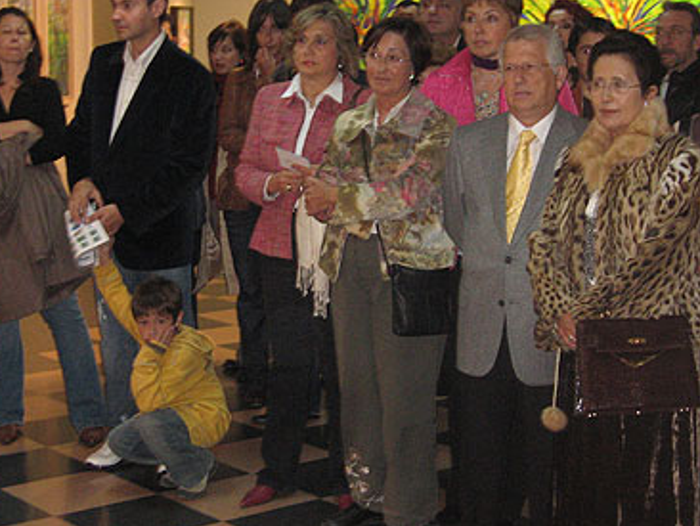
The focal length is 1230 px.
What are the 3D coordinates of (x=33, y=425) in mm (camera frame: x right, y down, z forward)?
(-1405, 720, 5522)

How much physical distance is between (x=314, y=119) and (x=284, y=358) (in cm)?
86

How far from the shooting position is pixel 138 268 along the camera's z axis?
15.8 ft

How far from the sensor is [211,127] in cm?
475

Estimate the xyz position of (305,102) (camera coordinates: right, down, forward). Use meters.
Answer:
(-0.16, -0.57, 4.37)

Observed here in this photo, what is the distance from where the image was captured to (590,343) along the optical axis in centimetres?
312

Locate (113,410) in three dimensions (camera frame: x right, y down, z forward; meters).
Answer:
(-0.97, 0.60, 5.09)

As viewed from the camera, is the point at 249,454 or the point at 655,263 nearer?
the point at 655,263

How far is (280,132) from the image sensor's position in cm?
437

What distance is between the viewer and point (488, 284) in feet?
11.6

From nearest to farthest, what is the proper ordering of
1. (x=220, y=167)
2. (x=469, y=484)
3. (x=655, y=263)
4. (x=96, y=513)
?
(x=655, y=263)
(x=469, y=484)
(x=96, y=513)
(x=220, y=167)

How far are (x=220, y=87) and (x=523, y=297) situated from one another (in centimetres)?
342

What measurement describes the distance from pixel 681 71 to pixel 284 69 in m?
1.73

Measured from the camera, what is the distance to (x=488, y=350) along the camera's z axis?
3.58 meters

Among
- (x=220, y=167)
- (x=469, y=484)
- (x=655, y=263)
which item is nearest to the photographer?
(x=655, y=263)

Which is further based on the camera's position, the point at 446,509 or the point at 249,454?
the point at 249,454

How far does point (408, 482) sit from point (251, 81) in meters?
2.53

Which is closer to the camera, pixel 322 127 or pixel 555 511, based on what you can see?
pixel 555 511

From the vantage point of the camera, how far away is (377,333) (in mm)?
3986

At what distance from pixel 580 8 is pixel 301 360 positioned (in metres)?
2.52

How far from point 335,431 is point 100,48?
1.80 meters

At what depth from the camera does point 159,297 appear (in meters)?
4.68

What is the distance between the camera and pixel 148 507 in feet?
14.9
